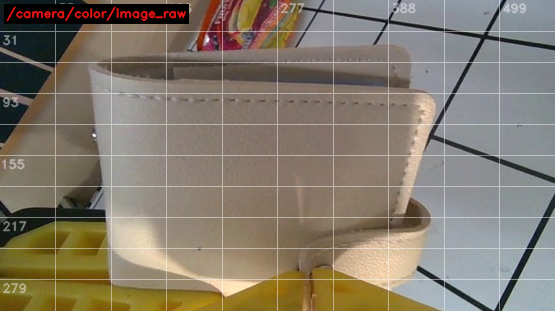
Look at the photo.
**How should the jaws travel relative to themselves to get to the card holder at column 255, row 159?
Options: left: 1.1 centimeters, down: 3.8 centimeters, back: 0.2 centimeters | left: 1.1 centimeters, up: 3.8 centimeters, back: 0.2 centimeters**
left: 1.1 centimeters, up: 3.8 centimeters, back: 0.2 centimeters

